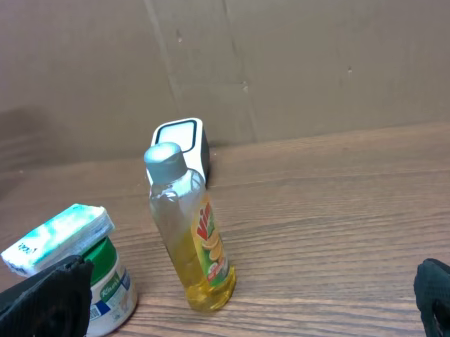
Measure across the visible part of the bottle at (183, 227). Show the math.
True span: about 4.7 cm
Opposite edges: (161, 235), (214, 217)
Apparent span = sqrt((214 - 161)^2 + (235 - 217)^2) = 56 px
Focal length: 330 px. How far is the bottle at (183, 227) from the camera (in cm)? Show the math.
Distance = focal length * true span / apparent span = 330 * 4.7 / 56 = 27.7 cm
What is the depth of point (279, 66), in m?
0.58
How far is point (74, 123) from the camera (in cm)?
72.8
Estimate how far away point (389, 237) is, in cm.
34.9
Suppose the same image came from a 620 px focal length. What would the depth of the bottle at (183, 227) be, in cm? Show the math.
Distance = focal length * true span / apparent span = 620 * 4.7 / 56 = 52.0 cm
